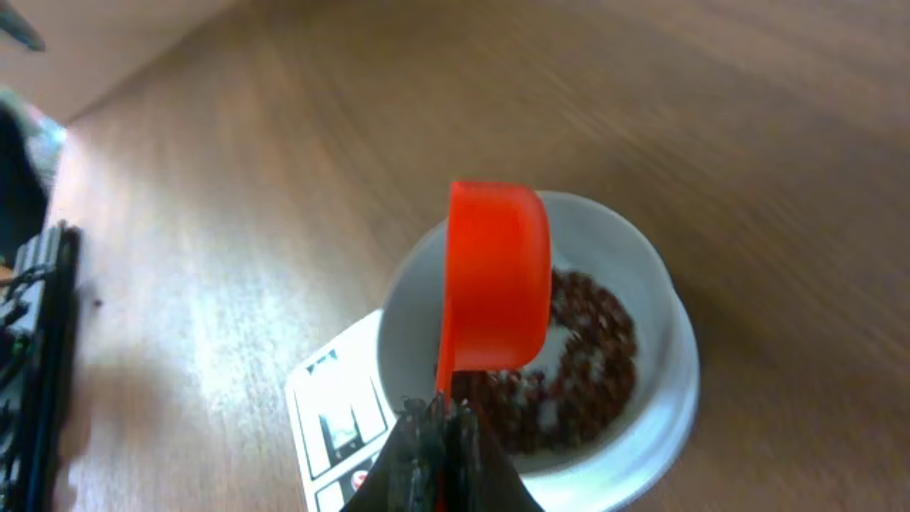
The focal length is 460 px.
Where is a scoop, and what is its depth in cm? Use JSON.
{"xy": [498, 242], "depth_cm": 11.4}
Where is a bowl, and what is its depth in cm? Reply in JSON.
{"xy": [599, 243], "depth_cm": 20.3}
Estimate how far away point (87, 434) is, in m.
0.366
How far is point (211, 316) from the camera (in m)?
0.382
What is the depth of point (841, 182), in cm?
24.8
